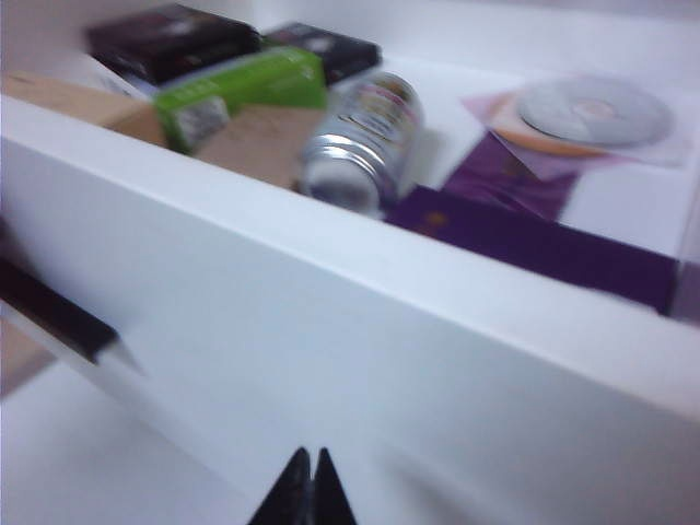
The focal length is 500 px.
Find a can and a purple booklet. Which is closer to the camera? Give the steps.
Can: at (356, 153), depth ≈ 28.6 cm
Purple booklet: at (560, 252), depth ≈ 25.2 cm
Comparison: 25.2 < 28.6
Closer to the camera: purple booklet
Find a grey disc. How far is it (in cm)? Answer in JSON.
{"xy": [592, 109], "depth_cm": 41.3}
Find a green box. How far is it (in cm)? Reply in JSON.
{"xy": [280, 76], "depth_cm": 41.4}
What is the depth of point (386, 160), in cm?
29.1
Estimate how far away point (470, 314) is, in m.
0.084
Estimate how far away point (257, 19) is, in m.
0.625
